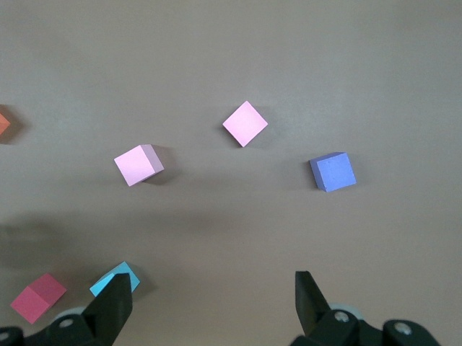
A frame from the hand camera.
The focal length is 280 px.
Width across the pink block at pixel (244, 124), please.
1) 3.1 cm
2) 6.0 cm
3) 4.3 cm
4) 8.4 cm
2
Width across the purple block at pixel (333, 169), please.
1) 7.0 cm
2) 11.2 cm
1
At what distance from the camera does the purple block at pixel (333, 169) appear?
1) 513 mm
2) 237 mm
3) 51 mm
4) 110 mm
1
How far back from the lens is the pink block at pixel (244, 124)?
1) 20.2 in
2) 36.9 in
1
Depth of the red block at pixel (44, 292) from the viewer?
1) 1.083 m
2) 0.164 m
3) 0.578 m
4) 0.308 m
3
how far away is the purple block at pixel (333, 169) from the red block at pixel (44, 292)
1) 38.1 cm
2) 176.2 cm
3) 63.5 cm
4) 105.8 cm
3
